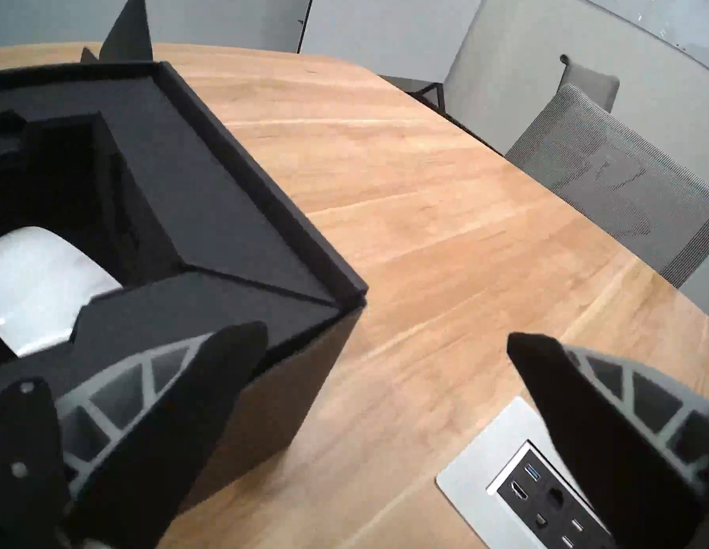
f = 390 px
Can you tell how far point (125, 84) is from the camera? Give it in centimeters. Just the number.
21.6
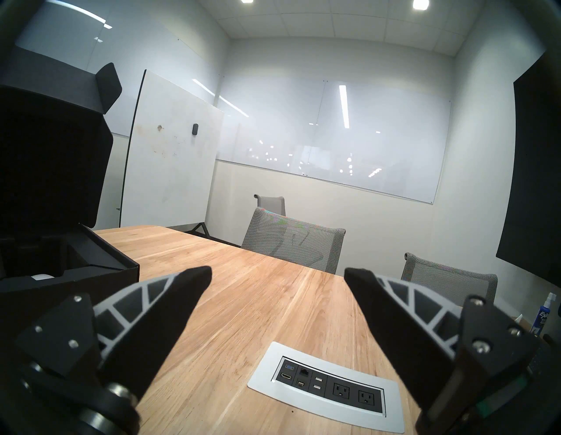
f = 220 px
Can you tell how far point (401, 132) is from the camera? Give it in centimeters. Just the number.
222.9
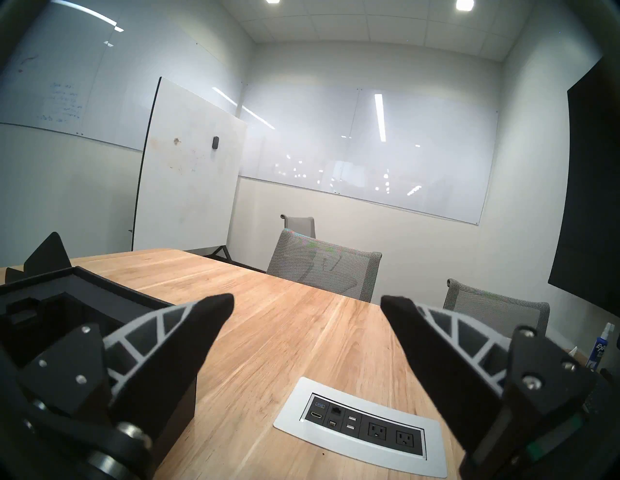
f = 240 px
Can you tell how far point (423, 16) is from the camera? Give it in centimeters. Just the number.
177.1
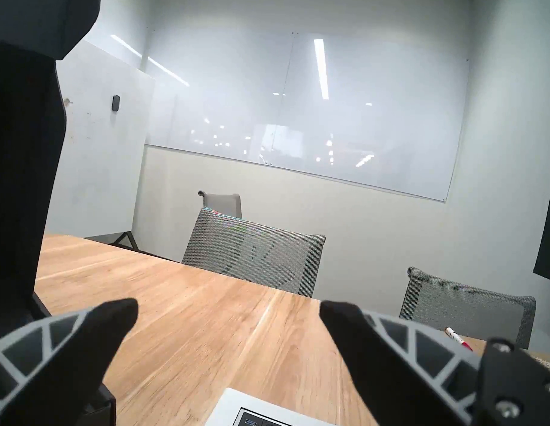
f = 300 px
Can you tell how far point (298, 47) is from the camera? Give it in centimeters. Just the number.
253.7
